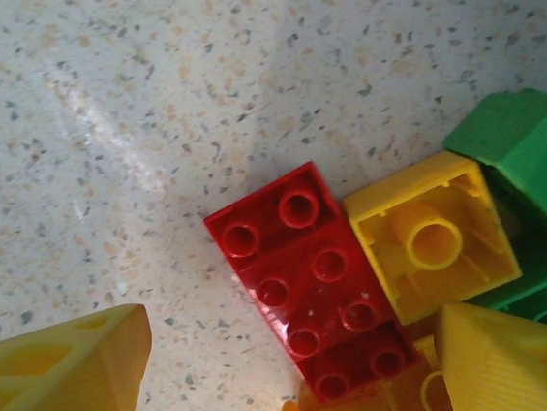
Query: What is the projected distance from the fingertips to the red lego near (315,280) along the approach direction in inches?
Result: 0.3 in
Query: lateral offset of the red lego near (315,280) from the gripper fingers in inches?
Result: 0.2 in right
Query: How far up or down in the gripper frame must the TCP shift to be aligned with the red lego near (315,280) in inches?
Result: 0.3 in up
